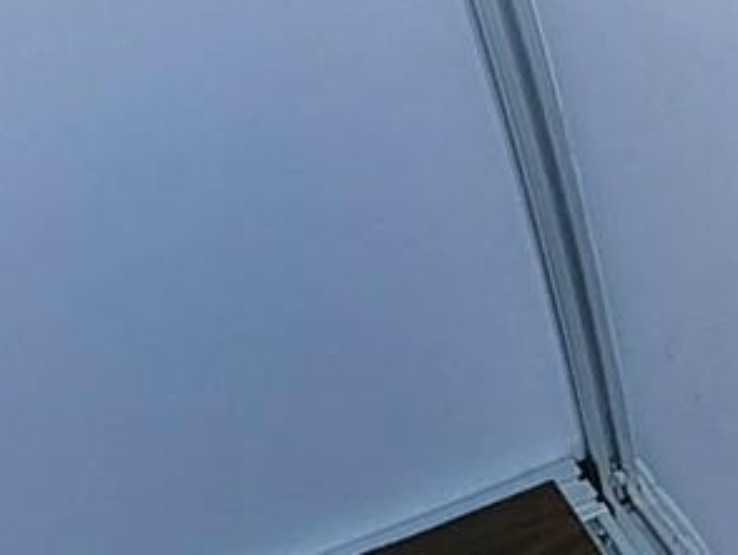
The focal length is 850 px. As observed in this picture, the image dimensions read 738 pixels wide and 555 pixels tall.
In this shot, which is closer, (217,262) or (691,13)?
(691,13)

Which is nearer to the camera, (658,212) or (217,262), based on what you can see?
(658,212)

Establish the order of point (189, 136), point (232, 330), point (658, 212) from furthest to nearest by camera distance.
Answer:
1. point (232, 330)
2. point (189, 136)
3. point (658, 212)

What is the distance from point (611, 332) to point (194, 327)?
0.885 ft

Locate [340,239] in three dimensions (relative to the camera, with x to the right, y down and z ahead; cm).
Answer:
(-1.8, -2.3, 52.9)

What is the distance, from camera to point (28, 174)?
18.95 inches

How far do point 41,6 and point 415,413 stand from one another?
0.35 metres

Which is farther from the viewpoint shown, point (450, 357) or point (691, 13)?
point (450, 357)

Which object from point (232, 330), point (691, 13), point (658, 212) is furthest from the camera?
point (232, 330)

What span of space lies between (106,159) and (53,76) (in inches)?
2.34

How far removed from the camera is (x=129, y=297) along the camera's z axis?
515mm

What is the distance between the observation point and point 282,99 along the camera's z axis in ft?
1.63

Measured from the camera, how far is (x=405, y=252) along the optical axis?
1.772 feet

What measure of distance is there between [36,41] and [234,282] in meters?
0.19

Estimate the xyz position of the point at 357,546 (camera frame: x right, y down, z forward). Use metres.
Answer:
(-0.008, 0.187, 0.575)

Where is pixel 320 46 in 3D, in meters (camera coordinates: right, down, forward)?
(-0.028, -0.137, 0.492)

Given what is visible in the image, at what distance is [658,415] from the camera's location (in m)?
0.50

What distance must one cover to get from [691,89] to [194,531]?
43.4 centimetres

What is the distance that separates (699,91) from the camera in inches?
12.96

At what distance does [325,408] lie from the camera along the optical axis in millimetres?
561

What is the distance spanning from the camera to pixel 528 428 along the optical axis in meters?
0.59

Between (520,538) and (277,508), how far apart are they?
17.1 centimetres

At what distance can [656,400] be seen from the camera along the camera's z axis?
49.7 centimetres
